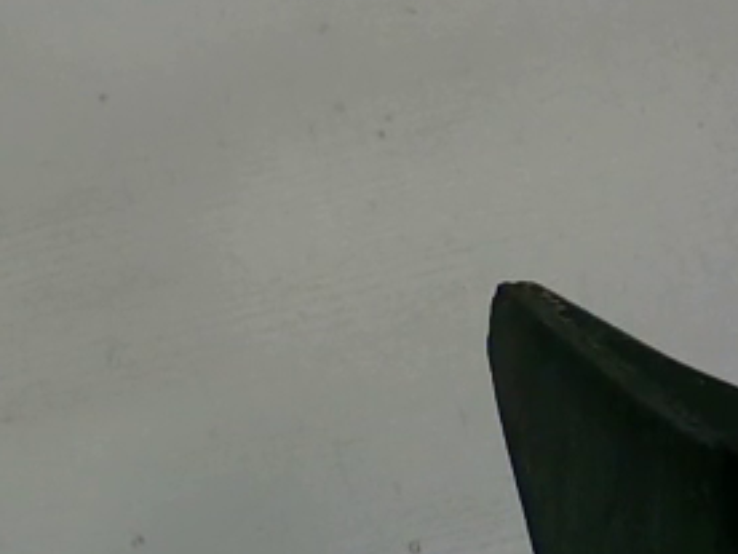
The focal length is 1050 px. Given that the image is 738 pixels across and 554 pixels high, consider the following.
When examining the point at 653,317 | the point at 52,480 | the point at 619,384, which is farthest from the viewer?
the point at 653,317

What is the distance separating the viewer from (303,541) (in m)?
0.357

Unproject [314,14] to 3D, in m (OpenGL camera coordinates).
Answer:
(-0.020, 0.097, -0.383)

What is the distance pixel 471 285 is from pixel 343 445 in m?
0.072

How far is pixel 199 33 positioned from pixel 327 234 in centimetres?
8.7

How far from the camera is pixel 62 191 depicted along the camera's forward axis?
35.7cm

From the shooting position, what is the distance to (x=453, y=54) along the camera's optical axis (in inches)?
15.35

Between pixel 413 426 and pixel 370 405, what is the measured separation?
0.053 ft

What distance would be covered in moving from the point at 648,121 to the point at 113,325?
0.209m

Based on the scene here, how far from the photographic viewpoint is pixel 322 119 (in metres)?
0.377

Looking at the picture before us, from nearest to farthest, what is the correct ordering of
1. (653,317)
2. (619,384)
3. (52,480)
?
1. (619,384)
2. (52,480)
3. (653,317)

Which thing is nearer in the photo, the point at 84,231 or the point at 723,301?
the point at 84,231

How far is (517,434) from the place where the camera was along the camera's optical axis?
145mm

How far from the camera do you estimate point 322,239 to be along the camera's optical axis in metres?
0.372

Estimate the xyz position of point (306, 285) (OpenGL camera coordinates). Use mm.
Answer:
(-23, -3, -368)

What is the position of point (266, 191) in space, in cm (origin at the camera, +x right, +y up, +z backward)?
(-3.7, 3.0, -37.0)

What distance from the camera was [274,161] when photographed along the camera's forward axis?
37.2 centimetres

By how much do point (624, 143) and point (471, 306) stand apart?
8.5cm

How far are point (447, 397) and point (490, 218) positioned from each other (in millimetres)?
66

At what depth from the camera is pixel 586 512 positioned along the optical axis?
119mm

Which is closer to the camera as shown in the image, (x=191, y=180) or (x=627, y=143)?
(x=191, y=180)

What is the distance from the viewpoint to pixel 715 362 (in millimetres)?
391

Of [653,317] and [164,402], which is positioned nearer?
[164,402]
